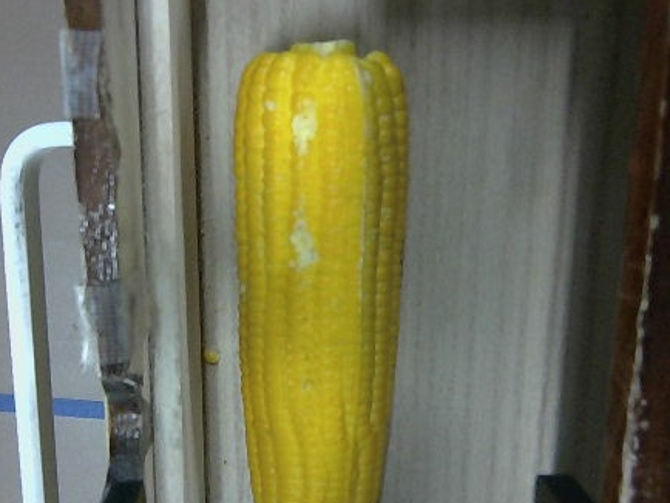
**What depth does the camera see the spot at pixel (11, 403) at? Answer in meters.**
0.367 m

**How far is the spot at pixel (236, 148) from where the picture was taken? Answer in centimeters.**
20.2 cm

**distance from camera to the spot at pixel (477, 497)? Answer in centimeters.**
26.4 cm

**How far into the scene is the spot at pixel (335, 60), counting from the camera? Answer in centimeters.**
19.1 cm

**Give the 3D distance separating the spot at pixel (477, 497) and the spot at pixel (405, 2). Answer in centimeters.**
17.4 cm

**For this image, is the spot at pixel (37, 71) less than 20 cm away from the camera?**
Nope

